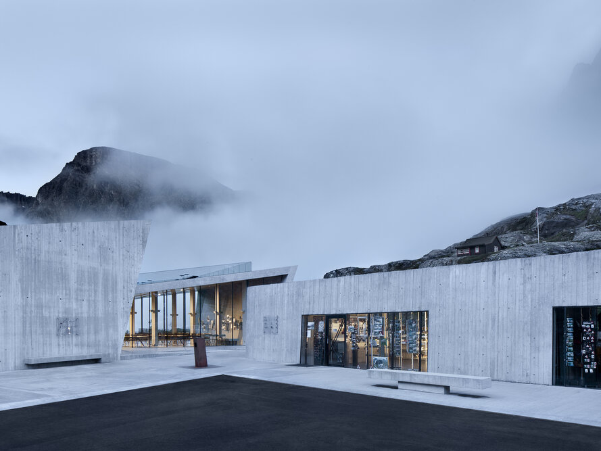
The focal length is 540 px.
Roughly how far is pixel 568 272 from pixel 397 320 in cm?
501

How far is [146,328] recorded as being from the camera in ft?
97.7

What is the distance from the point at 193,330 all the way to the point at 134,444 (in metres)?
23.7

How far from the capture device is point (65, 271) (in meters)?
18.2

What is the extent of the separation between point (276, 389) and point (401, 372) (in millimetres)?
2878

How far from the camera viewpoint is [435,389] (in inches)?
463

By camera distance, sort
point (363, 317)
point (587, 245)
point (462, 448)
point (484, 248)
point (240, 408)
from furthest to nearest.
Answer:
point (484, 248) > point (587, 245) > point (363, 317) > point (240, 408) > point (462, 448)

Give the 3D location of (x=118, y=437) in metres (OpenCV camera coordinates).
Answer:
(-2.59, 3.01, 7.57)

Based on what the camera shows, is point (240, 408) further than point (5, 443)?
Yes

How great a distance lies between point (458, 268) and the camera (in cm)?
1446

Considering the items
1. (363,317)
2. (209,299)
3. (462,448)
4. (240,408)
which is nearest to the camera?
(462,448)

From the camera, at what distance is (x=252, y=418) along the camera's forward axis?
885 cm

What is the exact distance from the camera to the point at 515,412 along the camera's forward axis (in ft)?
30.5

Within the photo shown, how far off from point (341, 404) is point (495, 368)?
207 inches

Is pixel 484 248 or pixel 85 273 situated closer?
pixel 85 273

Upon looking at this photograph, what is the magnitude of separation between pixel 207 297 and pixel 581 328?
854 inches

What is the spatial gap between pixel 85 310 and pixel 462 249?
180ft

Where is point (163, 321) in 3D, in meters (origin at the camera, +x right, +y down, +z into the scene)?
(-7.65, 5.38, 29.87)

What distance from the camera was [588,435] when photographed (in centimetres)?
752

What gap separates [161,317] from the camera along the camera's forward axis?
2983 cm

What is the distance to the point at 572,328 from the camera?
1230 centimetres

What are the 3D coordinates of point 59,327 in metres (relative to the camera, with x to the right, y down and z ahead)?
(-8.15, 3.45, 17.92)

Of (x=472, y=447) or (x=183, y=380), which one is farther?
(x=183, y=380)
